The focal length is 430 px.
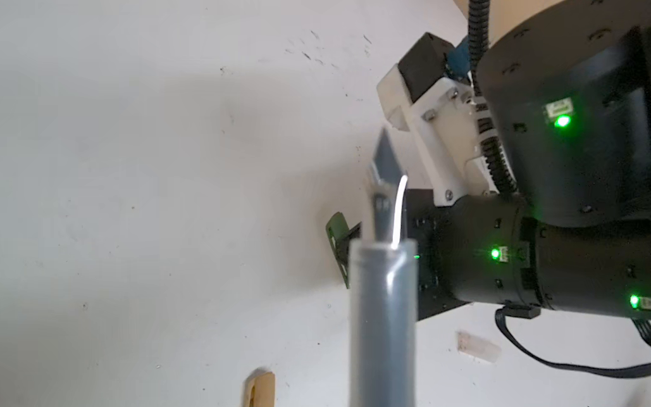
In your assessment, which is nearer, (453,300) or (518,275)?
(518,275)

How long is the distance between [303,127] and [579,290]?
292mm

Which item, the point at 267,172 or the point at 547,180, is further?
the point at 267,172

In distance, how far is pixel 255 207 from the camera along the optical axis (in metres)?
0.345

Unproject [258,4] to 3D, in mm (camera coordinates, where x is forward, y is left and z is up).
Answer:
(477, 65, 190)

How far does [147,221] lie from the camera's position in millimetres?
309

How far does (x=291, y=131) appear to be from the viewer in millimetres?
401

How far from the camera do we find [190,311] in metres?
0.286

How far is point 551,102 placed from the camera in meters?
0.128

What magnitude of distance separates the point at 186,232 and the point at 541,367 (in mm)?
328

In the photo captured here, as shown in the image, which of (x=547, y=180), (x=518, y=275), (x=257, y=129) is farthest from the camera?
(x=257, y=129)

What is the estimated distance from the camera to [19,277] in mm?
265

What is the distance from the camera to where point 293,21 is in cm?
48.4

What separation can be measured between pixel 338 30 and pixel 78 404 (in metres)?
0.421

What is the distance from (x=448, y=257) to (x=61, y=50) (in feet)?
1.058

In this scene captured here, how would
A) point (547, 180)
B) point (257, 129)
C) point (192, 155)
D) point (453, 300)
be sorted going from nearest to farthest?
point (547, 180) < point (453, 300) < point (192, 155) < point (257, 129)

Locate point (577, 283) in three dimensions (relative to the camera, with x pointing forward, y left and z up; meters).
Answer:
(0.165, -0.107, -0.031)

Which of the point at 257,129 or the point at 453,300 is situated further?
the point at 257,129

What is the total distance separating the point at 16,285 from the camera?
263mm

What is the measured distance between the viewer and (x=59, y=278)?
272mm

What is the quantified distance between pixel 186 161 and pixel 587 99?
0.942 feet

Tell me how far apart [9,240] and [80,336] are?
68 mm

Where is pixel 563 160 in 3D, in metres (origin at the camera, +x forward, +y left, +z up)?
(0.136, -0.081, 0.014)
